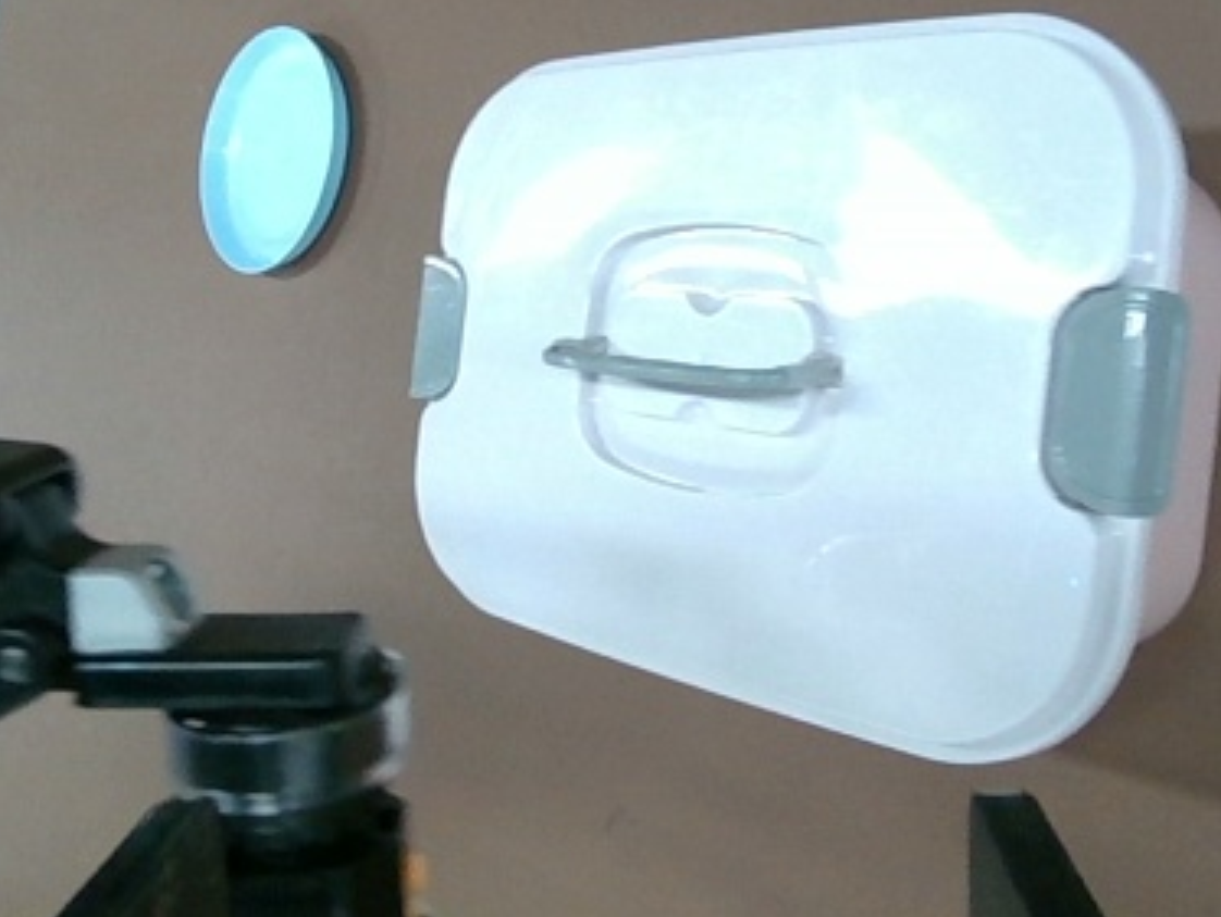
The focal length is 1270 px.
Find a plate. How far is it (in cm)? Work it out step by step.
Position in the image: (275, 135)
Edges: (258, 271), (293, 26)
Apparent size = sqrt((293 - 258)^2 + (271 - 26)^2) = 247 px
Real size: about 18.2 cm
Depth = focal length * real size / apparent size = 1270 * 18.2 / 247 = 93.6 cm
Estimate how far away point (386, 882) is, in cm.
17.5
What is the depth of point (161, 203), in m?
1.072
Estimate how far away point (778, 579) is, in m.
0.436
